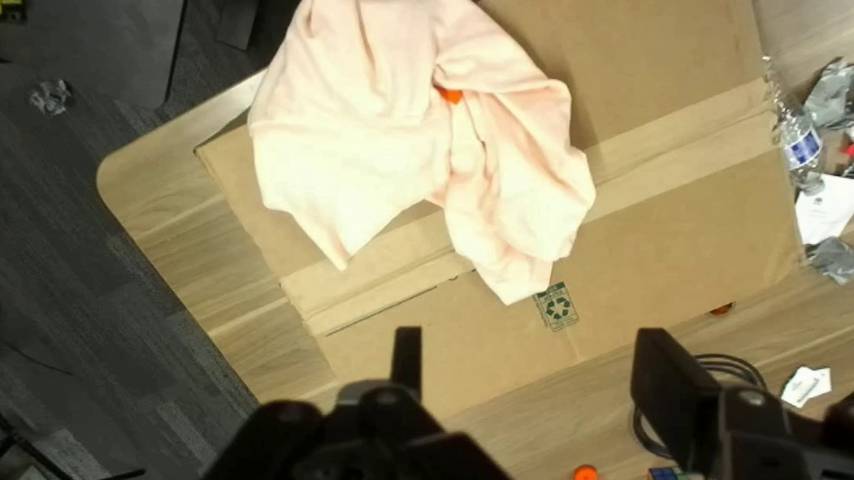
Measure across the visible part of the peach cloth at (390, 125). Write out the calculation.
Actual span ≈ 28.6 cm
Edges: (269, 65), (583, 222)
Span in the image = √((583 - 269)² + (222 - 65)²) = 351 px
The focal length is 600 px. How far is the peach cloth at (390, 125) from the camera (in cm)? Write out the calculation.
Distance from the camera = focal length · actual span / span in the image = 600 · 28.6 / 351 = 48.9 cm
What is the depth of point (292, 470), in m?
0.10
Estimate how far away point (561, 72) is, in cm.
48.7
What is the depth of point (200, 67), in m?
1.41
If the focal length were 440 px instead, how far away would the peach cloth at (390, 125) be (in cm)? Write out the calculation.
Distance from the camera = focal length · actual span / span in the image = 440 · 28.6 / 351 = 35.9 cm
